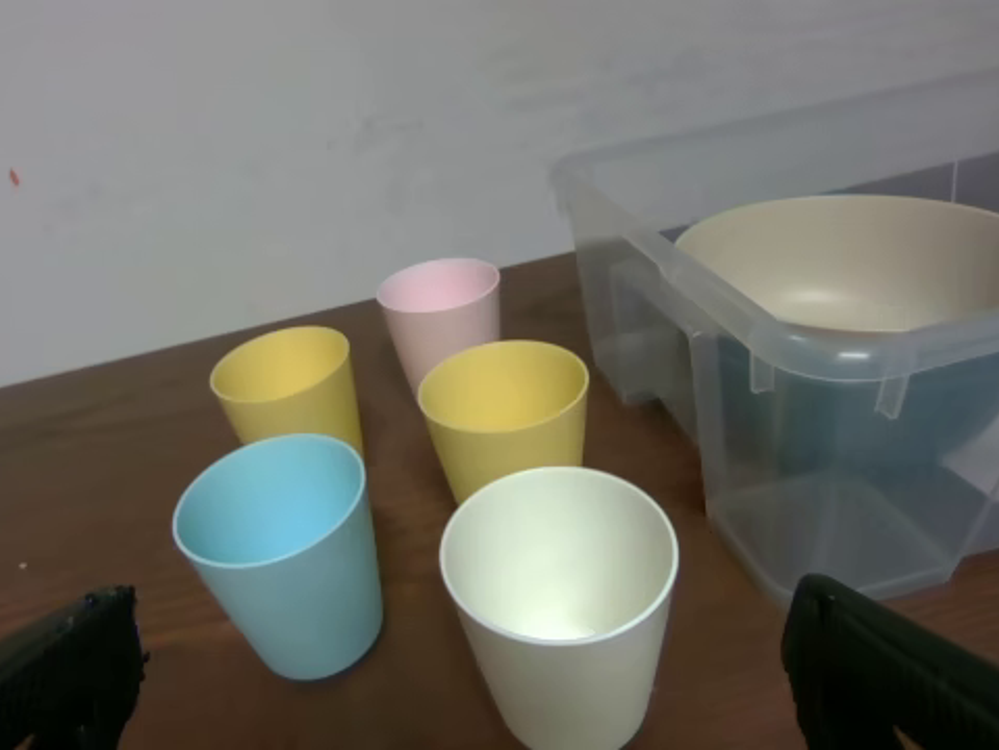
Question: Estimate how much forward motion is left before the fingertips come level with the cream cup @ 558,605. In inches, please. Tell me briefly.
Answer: Close to 5.5 inches.

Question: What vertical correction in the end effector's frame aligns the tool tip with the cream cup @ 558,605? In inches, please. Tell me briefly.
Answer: Shift 5.3 inches down.

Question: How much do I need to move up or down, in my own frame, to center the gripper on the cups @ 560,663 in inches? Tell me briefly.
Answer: Should be 3.6 inches down.

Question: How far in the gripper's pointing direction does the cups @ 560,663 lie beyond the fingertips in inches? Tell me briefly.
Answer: Approx. 2.8 inches.

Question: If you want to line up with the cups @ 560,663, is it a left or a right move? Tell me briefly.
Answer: right

